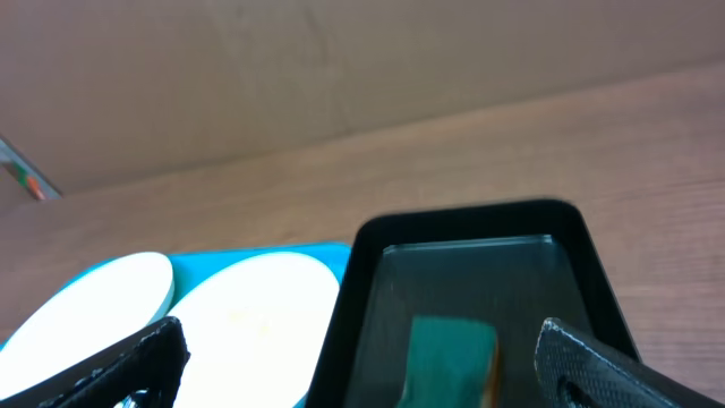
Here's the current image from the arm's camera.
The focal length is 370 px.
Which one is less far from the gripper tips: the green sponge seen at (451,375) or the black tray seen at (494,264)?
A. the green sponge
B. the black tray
A
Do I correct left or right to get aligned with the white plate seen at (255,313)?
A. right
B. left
B
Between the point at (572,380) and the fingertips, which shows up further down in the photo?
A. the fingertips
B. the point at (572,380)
B
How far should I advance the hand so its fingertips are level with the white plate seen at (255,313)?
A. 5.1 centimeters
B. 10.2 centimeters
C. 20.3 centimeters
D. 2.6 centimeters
C
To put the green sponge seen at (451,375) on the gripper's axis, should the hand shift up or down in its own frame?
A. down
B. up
A
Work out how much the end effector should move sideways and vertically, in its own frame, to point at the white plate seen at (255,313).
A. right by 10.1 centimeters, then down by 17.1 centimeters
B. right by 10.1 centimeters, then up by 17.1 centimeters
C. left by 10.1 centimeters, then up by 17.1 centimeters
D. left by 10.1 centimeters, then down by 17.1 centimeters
D
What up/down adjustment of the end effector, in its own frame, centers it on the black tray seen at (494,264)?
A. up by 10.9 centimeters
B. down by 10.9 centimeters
B
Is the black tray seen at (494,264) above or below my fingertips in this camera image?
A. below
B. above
B
